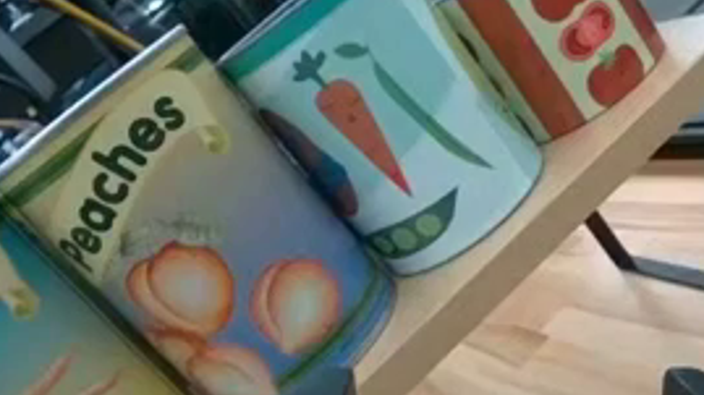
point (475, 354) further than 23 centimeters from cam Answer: yes
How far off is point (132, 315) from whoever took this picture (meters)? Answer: 0.234 meters, roughly.
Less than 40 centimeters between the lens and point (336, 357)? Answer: yes
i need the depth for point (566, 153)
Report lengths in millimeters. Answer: Looks like 262 millimeters.
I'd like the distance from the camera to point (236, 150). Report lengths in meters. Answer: Estimated at 0.233 meters.
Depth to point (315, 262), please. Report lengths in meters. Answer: I'd say 0.241 meters.
